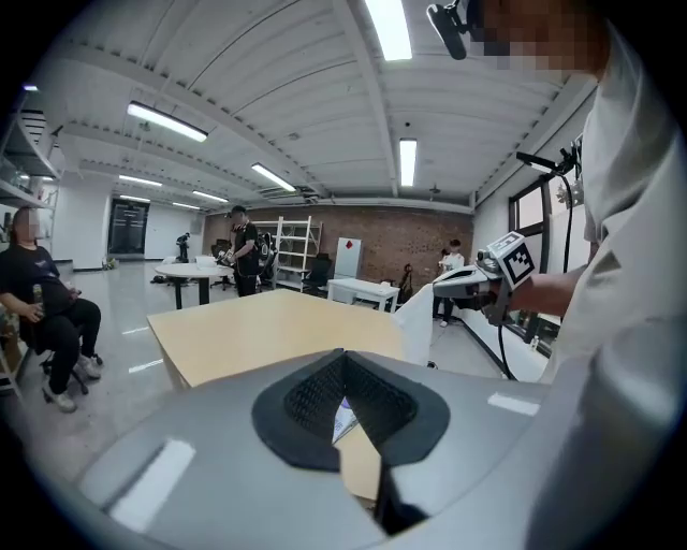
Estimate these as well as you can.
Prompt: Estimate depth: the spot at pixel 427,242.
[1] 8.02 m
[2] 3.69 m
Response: 2

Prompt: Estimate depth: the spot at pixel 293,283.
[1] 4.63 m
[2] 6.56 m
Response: 1

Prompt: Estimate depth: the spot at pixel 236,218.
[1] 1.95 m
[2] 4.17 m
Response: 1

